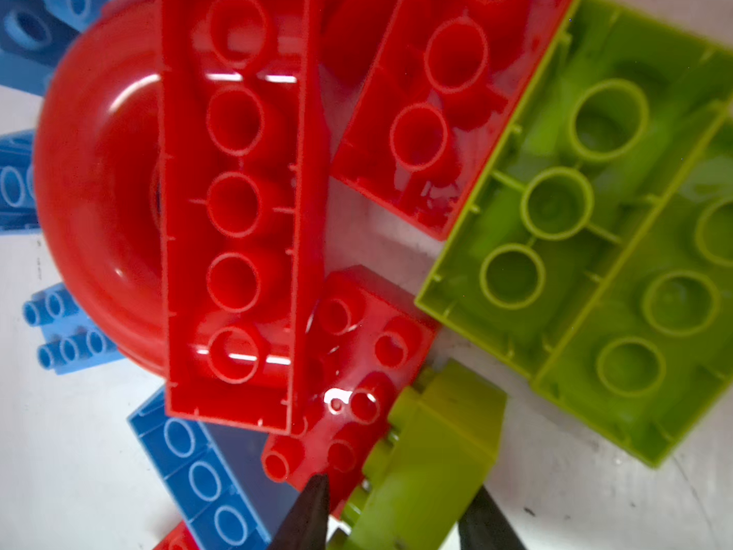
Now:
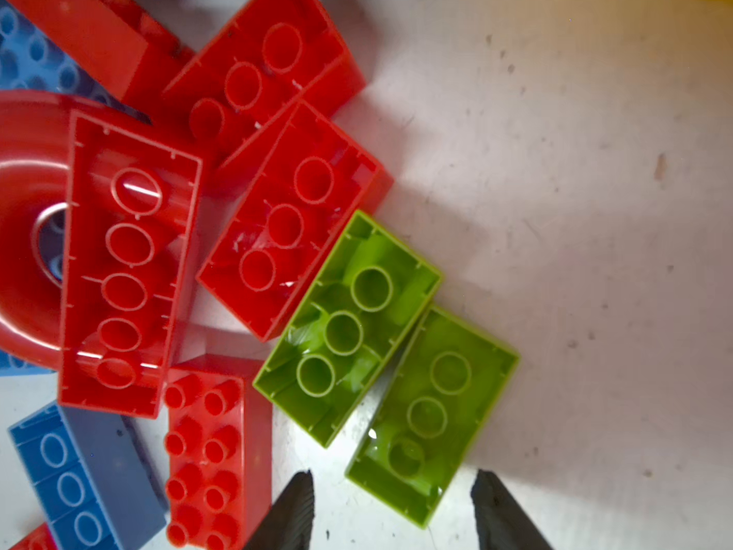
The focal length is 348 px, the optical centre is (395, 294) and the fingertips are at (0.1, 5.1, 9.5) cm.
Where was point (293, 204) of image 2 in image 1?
[464, 15]
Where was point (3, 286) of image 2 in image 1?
[115, 252]
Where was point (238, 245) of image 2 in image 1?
[384, 109]
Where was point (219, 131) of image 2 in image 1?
out of view
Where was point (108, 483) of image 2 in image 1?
[246, 470]
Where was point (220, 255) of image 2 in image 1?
[358, 128]
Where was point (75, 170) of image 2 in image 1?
[164, 20]
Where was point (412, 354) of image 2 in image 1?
[670, 206]
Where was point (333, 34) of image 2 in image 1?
out of view
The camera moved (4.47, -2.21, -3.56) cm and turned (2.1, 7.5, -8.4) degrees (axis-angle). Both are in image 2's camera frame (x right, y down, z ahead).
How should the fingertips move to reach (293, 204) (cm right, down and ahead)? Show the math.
Match in image 1: (464, 15)
Lens distortion: small
Without the rotation = (464, 15) rotated by (-2.1, -7.5, 8.4) degrees = (453, 51)
Parallax in x = 453 - 293 = 160 px
Pixels from centre = 453 - 395 = 58 px
Depth = (focal length · move right - pixels from centre · move ahead) / parallax = (348 · 4.47 - 58 · (-3.56)) / 160 = (1555.56 - (-206.48)) / 160 = 1762.04 / 160 = 11.0 cm
Right of the camera ≈ -3.3 cm
Down from the camera ≈ -2.7 cm
Offset = (right, down, depth) - fingertips = (-3.3, -2.7, 11.0) - (0.1, 5.1, 9.5) = (-3.4, -7.8, 1.5) cm
Would the fingertips close on that exact spot? no
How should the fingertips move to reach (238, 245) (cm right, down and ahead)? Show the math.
Match in image 1: (384, 109)
Lens distortion: small
Without the rotation = (384, 109) rotated by (-2.1, -7.5, 8.4) degrees = (365, 121)
Parallax in x = 365 - 238 = 127 px
Pixels from centre = 365 - 395 = -30 px
Depth = (focal length · move right - pixels from centre · move ahead) / parallax = (348 · 4.47 - (-30) · (-3.56)) / 127 = (1555.56 - 106.8) / 127 = 1448.76 / 127 = 11.4 cm
Right of the camera = (x - centre x) · depth / focal length = (238 - 395) · 11.4 / 348 = -5.1 cm
Down from the camera = (y - centre y) · depth / focal length = (245 - 294) · 11.4 / 348 = -1.6 cm
Offset = (right, down, depth) - fingertips = (-5.1, -1.6, 11.4) - (0.1, 5.1, 9.5) = (-5.2, -6.7, 1.9) cm
Would the fingertips close on that exact spot? no
